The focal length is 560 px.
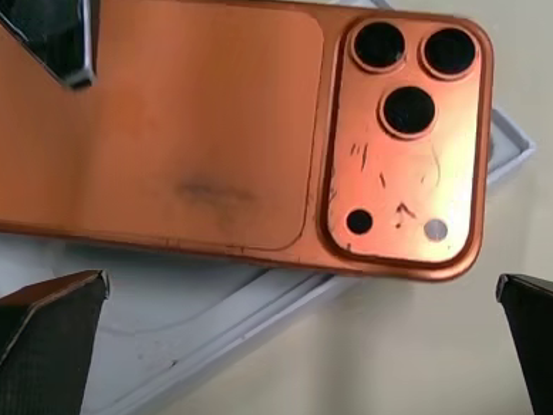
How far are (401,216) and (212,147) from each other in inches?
2.06

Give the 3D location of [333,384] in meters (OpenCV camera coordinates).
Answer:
(0.017, 0.053, 0.166)

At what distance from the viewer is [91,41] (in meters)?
0.095

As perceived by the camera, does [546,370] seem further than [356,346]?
No

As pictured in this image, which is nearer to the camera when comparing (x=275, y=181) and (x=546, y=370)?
(x=546, y=370)

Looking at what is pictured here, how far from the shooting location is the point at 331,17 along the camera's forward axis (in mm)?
161

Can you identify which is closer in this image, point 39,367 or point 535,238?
point 39,367

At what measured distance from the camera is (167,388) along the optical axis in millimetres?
158

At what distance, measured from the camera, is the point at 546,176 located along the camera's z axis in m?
0.197

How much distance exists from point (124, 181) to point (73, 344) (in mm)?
71

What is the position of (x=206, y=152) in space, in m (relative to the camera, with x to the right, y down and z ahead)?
(-0.019, -0.014, 0.149)

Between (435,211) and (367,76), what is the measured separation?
4.1 centimetres

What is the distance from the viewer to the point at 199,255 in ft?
0.471

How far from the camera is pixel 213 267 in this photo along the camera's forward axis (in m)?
0.171

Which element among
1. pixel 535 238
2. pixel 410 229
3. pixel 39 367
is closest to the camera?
pixel 39 367

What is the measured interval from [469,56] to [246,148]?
0.066 metres

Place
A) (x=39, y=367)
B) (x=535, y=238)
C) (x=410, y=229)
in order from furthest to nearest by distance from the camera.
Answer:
(x=535, y=238), (x=410, y=229), (x=39, y=367)

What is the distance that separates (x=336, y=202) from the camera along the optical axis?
14.4cm

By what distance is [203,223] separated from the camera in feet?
0.472

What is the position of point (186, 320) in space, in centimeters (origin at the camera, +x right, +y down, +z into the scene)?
(-2.7, 3.4, 16.7)

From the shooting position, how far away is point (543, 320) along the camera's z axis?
0.287 feet

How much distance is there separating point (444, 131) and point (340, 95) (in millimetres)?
29

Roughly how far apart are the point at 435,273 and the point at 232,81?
7.4 cm
